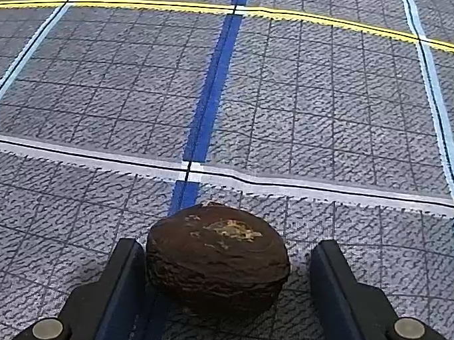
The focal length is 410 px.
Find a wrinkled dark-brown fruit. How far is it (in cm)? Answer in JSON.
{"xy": [215, 258], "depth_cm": 10.3}
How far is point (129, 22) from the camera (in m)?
0.207
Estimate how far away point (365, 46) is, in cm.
19.6
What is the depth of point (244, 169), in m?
0.148
